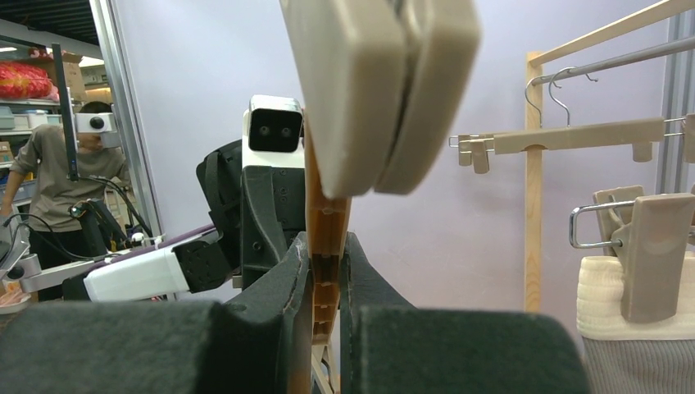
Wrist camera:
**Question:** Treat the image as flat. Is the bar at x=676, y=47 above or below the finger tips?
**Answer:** above

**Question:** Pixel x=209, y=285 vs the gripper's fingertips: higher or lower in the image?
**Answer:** lower

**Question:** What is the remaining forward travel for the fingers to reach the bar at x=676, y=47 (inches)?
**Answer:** 7.4in

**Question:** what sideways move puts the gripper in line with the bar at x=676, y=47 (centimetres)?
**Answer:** right: 26.8cm

